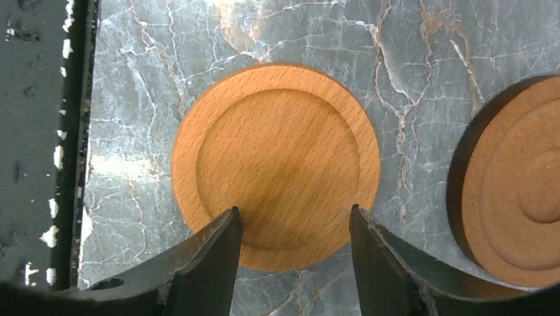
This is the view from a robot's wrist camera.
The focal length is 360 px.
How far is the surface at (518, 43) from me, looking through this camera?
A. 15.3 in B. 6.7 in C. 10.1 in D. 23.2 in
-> B
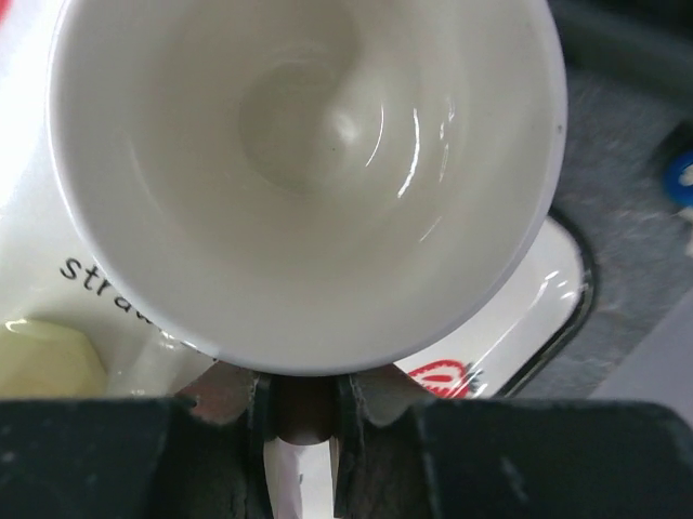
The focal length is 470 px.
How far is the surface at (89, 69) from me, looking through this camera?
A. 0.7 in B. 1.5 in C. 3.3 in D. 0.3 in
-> C
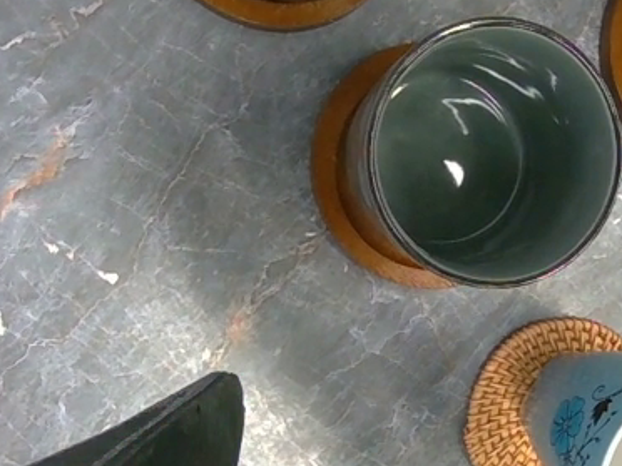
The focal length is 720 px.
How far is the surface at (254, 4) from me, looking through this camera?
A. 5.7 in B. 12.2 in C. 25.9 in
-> B
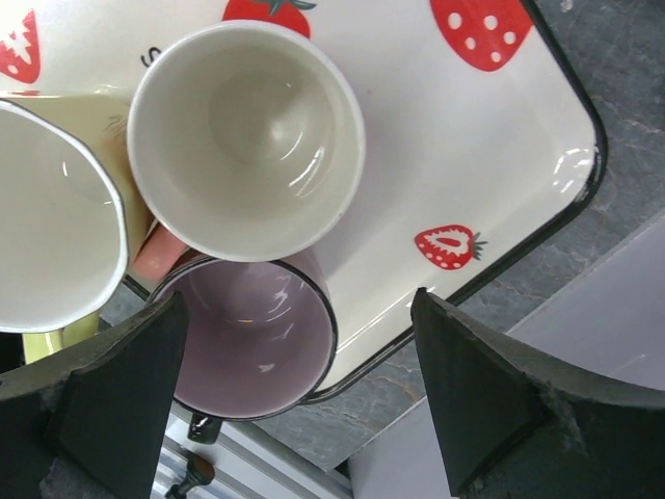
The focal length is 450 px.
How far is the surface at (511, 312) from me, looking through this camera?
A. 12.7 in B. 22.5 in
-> A
